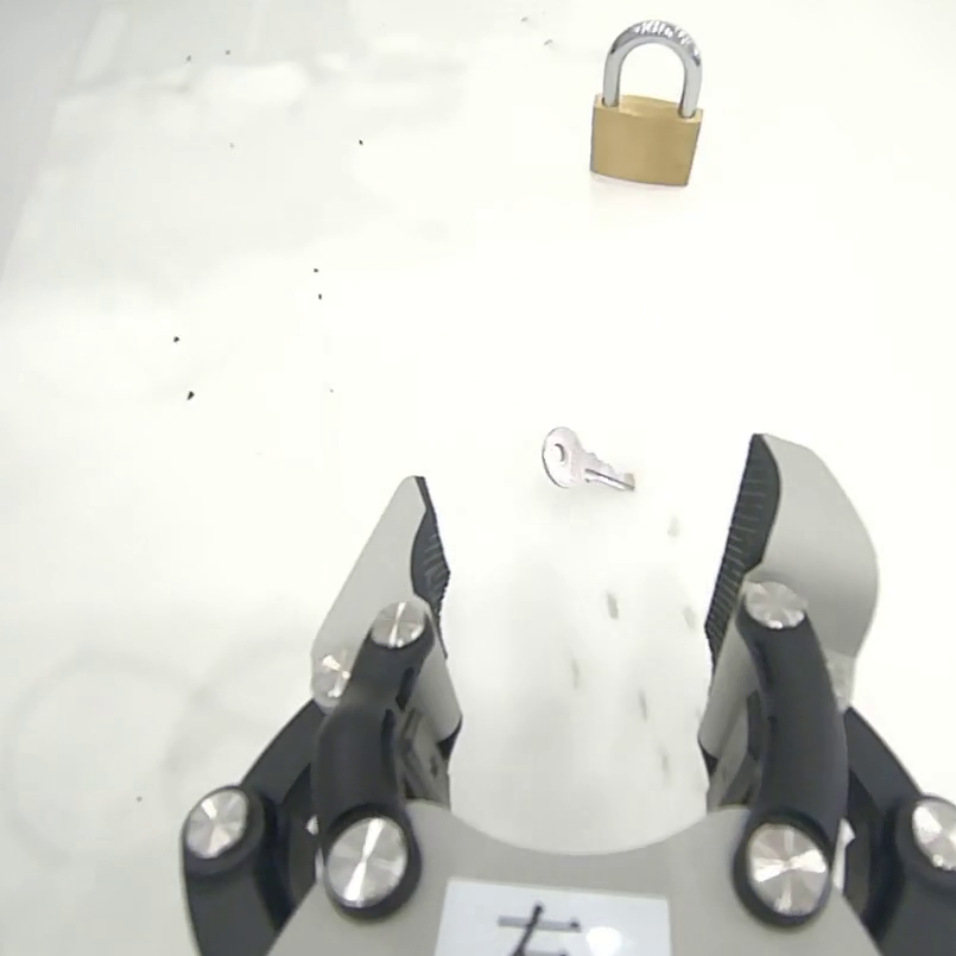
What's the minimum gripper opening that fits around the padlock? 4.1 centimetres.
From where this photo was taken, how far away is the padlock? 23.7 centimetres.
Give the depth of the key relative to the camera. 19.7 centimetres.
